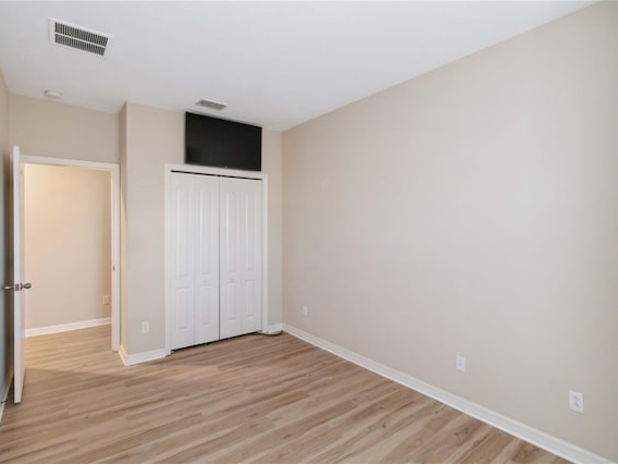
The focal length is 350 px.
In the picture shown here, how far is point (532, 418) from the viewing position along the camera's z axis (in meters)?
2.32

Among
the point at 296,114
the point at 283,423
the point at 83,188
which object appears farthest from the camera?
the point at 83,188

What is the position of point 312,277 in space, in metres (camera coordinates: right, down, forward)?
(0.04, 0.55, 4.24)

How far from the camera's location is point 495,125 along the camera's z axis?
8.21ft

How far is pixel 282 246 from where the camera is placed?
4.76 meters

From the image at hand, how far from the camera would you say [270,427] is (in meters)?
2.47

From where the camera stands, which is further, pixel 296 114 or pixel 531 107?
pixel 296 114

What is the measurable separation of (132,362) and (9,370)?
1018 mm

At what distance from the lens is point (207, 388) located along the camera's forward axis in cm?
305

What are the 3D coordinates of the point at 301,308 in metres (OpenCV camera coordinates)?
(-0.09, 0.97, 4.43)

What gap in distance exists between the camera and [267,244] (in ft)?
15.2

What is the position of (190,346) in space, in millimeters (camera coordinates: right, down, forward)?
(-1379, 1339, 4049)

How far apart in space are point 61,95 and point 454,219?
3778 mm

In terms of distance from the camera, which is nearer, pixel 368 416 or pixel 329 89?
pixel 368 416

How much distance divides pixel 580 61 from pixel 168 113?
3635 millimetres

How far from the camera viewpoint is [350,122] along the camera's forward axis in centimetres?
366

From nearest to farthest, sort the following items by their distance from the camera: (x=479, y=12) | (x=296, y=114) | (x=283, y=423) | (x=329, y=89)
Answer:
(x=479, y=12)
(x=283, y=423)
(x=329, y=89)
(x=296, y=114)

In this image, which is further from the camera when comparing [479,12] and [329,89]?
[329,89]

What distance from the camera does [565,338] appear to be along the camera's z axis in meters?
2.19

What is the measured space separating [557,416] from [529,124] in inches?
74.2

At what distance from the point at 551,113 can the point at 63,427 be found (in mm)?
3909

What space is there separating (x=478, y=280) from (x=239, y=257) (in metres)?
2.81

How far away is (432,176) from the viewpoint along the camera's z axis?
9.55 feet
